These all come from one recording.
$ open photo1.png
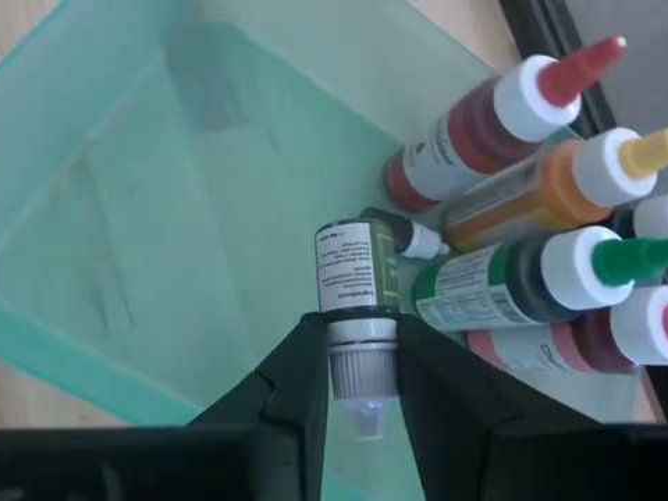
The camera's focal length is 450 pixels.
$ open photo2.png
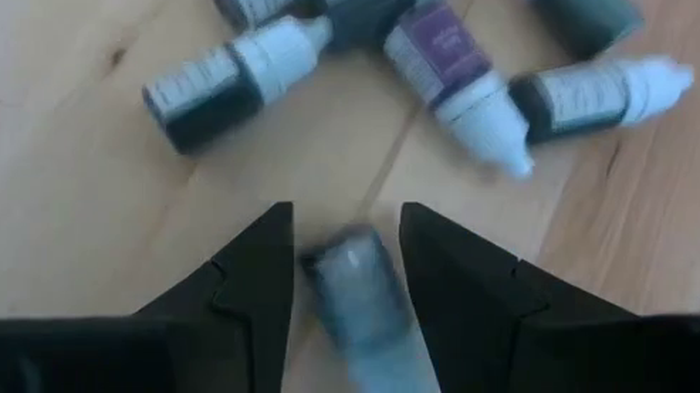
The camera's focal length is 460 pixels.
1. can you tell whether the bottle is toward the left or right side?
left
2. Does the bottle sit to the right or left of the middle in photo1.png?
right
